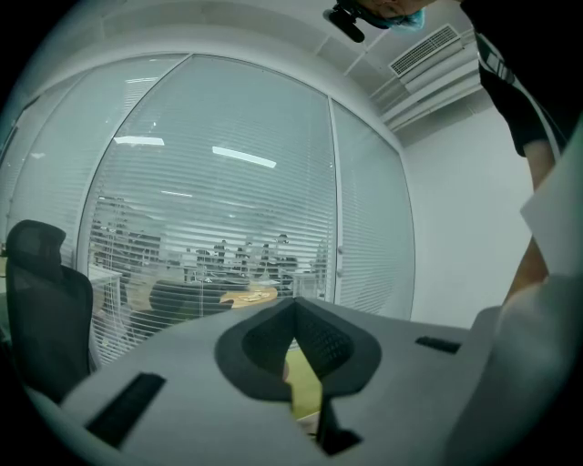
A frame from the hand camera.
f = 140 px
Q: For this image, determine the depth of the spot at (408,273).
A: 922 mm
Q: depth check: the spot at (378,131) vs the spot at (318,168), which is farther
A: the spot at (378,131)
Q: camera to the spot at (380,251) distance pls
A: 751 mm
